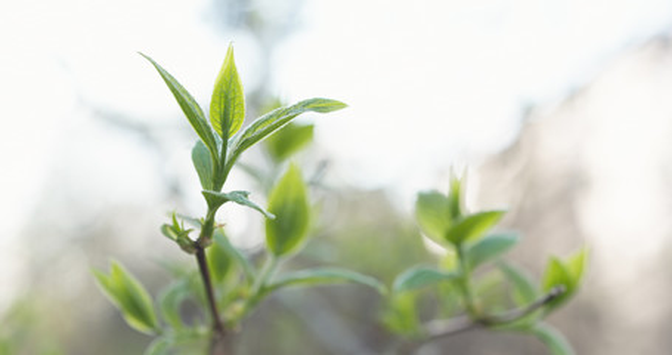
### distance from camera to the blurred leaf at (325, 278)? No need to be exact. Say it as you would aloud.
Twenty-two centimetres

### Compute the depth of the green leaf at (275, 124) in camera coordinates. No need to be exact. Say it as you would aloud.
Seventeen centimetres

### Length of the green leaf at (275, 124) (longest side)? No need to be exact. Say it as you would aloud.
Three centimetres

